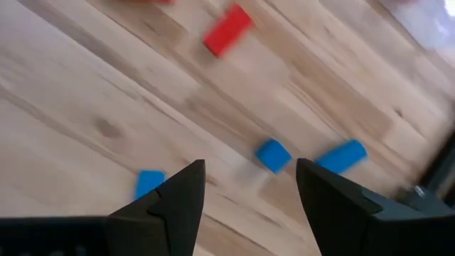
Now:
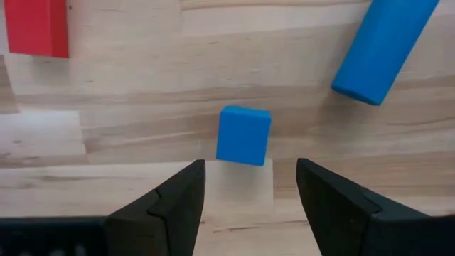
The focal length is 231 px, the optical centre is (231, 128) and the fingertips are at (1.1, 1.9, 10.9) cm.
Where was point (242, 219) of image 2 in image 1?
[235, 195]
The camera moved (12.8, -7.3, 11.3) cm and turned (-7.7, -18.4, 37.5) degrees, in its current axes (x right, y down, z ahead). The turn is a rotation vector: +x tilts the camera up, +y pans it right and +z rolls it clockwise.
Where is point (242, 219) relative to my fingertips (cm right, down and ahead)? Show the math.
Same point in image 1: (235, 195)
Lens distortion: small
Without the rotation = (235, 195) rotated by (7.7, 18.4, -37.5) degrees = (339, 127)
Disparity in x = 339 − 242 = 97 px
Pixels from centre = 339 − 231 = 108 px
Depth = (focal length × move right − pixels from centre × move ahead) / disparity = (231 × 12.8 − 108 × 11.3) / 97 = (2956.8 − 1220.4) / 97 = 1736.4 / 97 = 17.9 cm
Right of the camera = (x − centre x) × depth / focal length = (242 − 231) × 17.9 / 231 = 0.9 cm
Down from the camera = (y − centre y) × depth / focal length = (219 − 128) × 17.9 / 231 = 7.1 cm
From the fingertips = (right, down, depth) − fingertips = (0.9, 7.1, 17.9) − (1.1, 1.9, 10.9) = (-0.2, 5.2, 7.0) cm
Between the fingers? no
